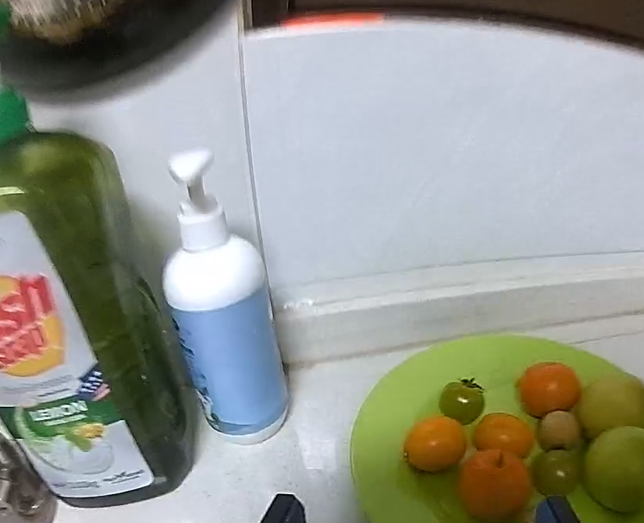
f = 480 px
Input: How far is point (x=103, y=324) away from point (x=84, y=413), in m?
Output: About 0.051 m apart.
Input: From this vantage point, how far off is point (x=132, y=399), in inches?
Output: Approximately 9.5 in.
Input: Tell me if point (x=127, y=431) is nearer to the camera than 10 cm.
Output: no
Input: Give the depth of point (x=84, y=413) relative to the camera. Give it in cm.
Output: 22.7 cm or so.
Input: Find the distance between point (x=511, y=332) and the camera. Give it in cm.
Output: Close to 38.9 cm.
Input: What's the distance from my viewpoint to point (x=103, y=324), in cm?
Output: Around 22.2 cm.
